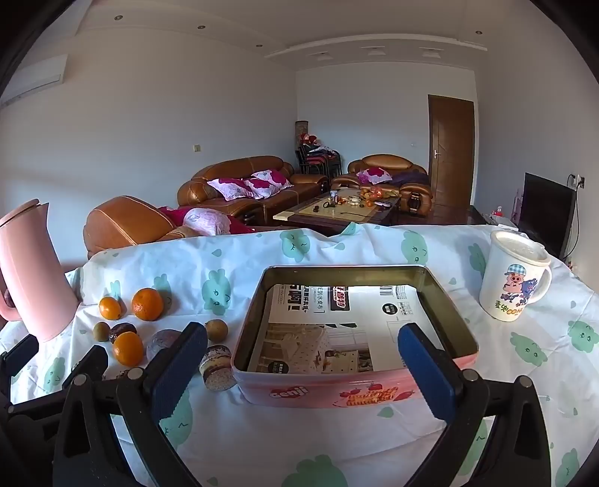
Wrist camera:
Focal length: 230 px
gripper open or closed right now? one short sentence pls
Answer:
The gripper is open.
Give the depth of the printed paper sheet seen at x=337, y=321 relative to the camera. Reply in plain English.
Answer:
25 centimeters from the camera.
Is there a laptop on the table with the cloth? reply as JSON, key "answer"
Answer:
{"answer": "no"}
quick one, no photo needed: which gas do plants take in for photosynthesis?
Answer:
Carbon dioxide
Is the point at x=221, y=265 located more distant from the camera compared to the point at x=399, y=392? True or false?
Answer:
true
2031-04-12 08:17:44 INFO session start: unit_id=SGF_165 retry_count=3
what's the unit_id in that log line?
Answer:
SGF_165
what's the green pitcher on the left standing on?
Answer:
It's pink, not green; on the tablecloth.
